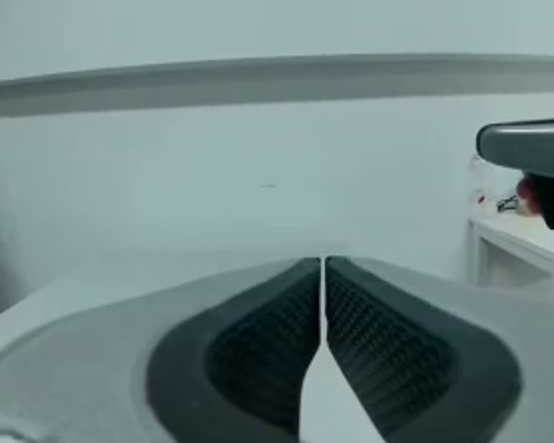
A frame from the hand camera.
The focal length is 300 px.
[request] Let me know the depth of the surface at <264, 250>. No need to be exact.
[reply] About 132 cm.
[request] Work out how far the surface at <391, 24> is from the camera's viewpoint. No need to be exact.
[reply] About 90 cm.
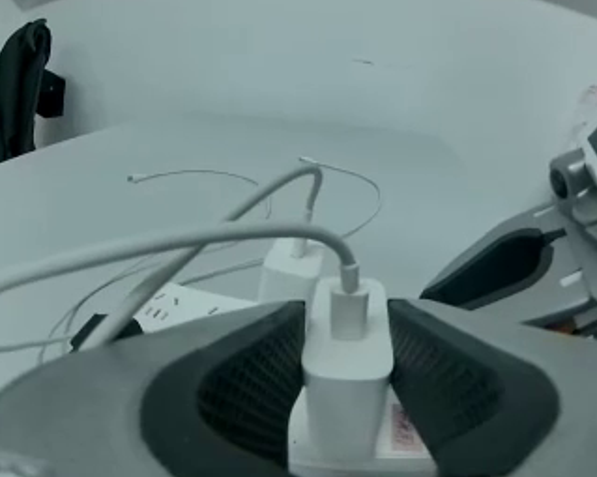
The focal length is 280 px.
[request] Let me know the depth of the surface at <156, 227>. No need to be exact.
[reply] About 34 cm.
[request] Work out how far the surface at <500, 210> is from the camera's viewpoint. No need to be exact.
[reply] About 41 cm.
